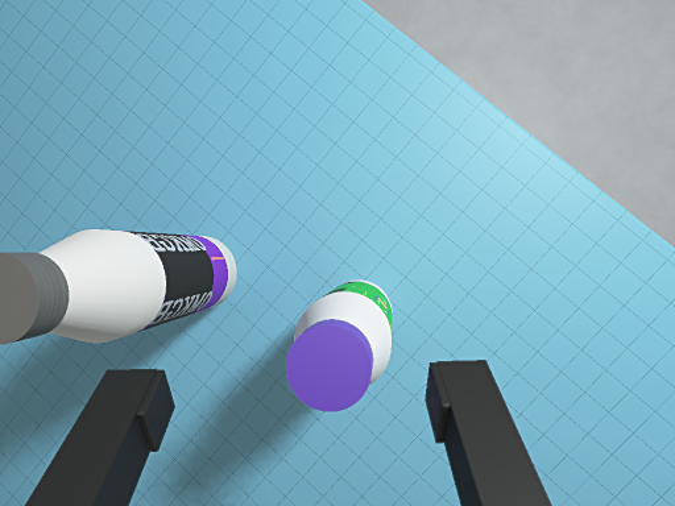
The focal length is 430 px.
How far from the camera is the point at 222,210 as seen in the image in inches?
11.17

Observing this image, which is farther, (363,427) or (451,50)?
(451,50)

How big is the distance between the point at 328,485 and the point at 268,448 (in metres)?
0.05

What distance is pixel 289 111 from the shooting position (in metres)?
0.28

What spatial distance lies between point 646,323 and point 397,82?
0.678 ft

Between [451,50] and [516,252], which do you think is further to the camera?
[451,50]

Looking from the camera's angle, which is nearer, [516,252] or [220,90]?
[516,252]

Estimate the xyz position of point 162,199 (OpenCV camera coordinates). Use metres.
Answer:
(-0.118, -0.036, 0.289)

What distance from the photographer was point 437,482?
0.878ft

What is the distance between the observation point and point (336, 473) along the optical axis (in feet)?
0.91

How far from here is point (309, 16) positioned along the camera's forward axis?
275 mm

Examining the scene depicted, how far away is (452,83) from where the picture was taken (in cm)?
26.3

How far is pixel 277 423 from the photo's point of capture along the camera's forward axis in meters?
0.28

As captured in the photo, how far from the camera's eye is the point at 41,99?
300 millimetres

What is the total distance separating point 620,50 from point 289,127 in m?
0.98

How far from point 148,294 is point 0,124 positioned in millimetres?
229

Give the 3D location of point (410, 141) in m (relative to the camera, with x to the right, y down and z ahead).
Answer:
(0.046, -0.069, 0.267)

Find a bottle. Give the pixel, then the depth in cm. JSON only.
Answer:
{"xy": [339, 347], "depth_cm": 14.7}
